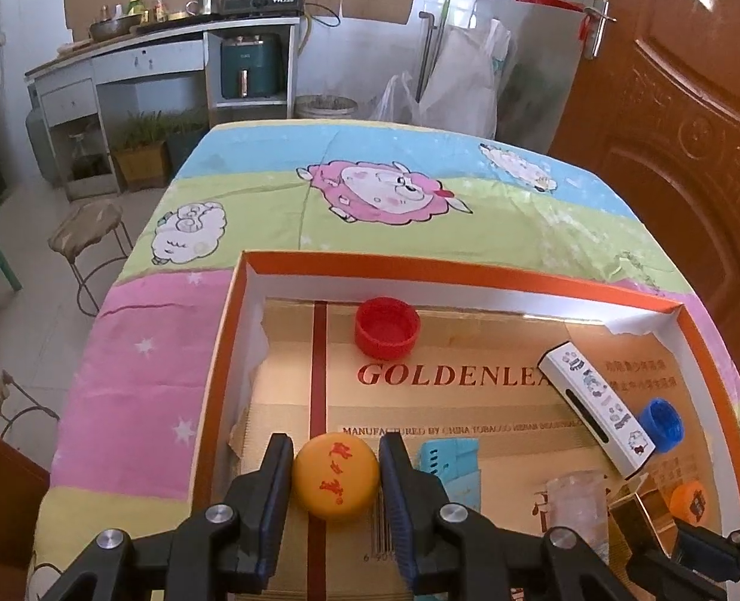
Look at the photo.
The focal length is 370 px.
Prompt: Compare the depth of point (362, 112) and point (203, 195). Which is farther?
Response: Point (362, 112)

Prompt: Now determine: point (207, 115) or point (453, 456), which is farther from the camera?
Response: Point (207, 115)

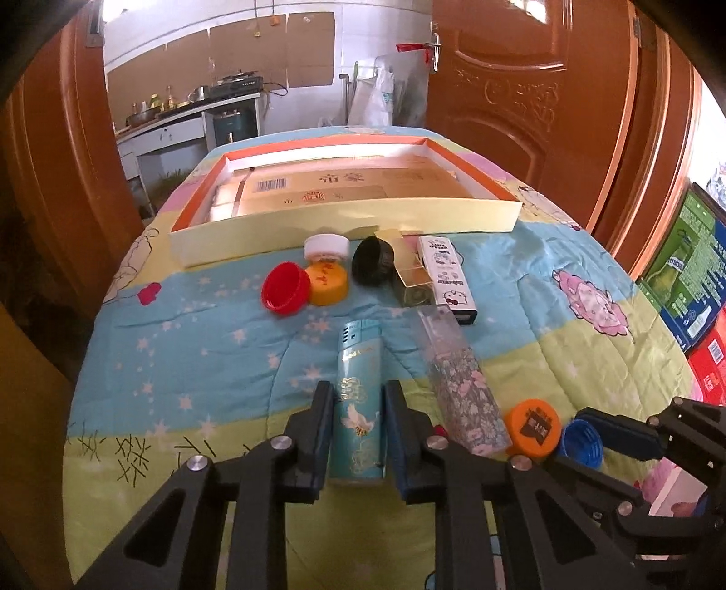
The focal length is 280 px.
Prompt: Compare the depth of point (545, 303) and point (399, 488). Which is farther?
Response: Point (545, 303)

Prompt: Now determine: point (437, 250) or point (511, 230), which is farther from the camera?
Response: Point (511, 230)

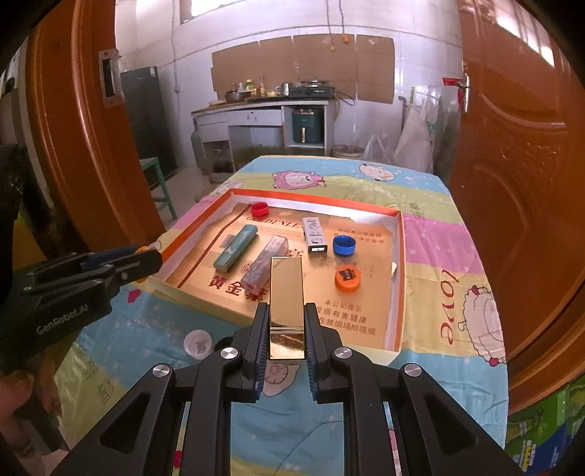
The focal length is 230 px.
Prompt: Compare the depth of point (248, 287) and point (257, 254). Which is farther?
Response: Point (257, 254)

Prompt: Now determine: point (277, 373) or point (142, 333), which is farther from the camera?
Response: Point (142, 333)

